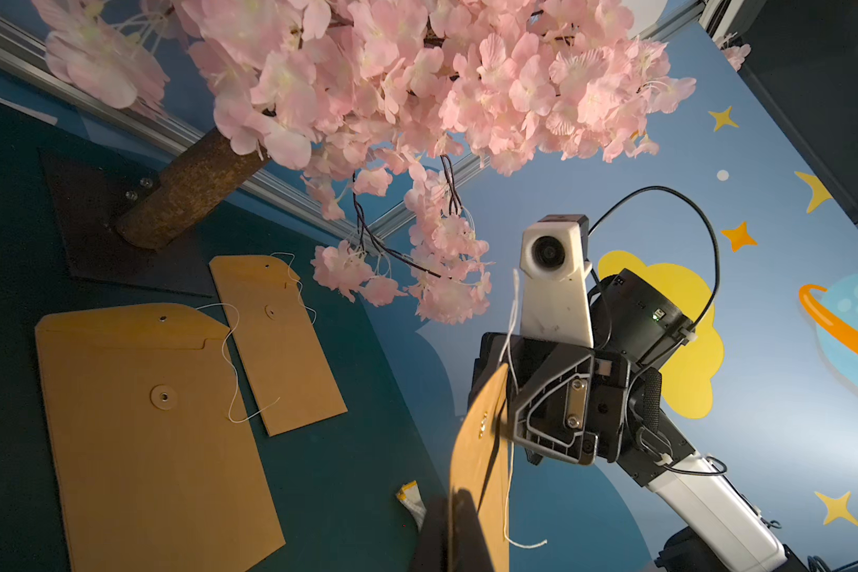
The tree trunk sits 38.9 centimeters from the gripper's fingertips.
